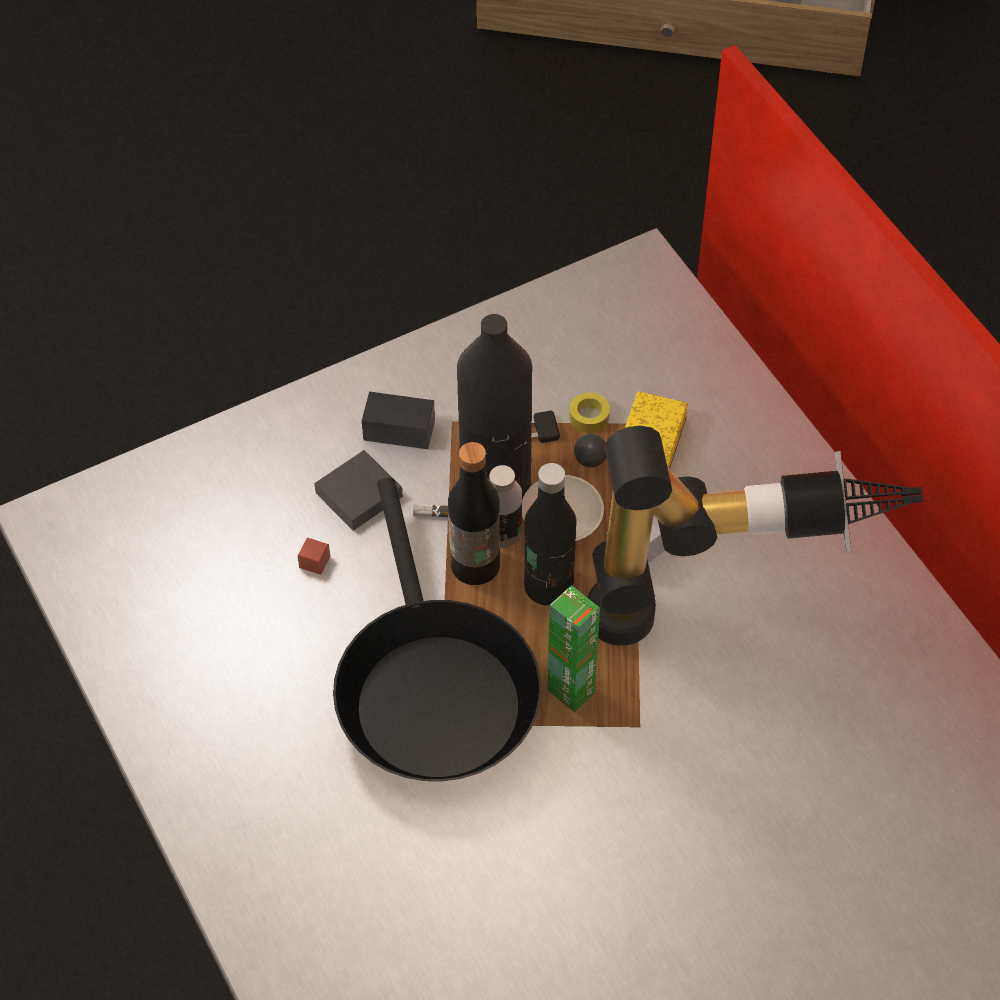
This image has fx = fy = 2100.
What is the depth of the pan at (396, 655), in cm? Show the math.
Physical size ≈ 20.1 cm
Opposite edges: (334, 706), (463, 602)
Size in pixels = √((463 − 334)² + (706 − 602)²) = 166 px
Depth = focal length × physical size / size in pixels = 2100 × 20.1 / 166 = 254.3 cm
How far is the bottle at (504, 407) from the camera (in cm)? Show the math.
Physical size ≈ 8.6 cm
Opposite edges: (458, 407), (531, 407)
Size in pixels = 531 − 458 = 73 px
Depth = focal length × physical size / size in pixels = 2100 × 8.6 / 73 = 247.4 cm
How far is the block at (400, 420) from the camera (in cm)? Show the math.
Physical size ≈ 8.9 cm
Opposite edges: (363, 415), (433, 425)
Size in pixels = √((433 − 363)² + (425 − 415)²) = 71 px
Depth = focal length × physical size / size in pixels = 2100 × 8.9 / 71 = 263.2 cm
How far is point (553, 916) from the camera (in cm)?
230.0
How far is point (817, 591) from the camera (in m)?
2.54
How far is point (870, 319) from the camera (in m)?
2.62
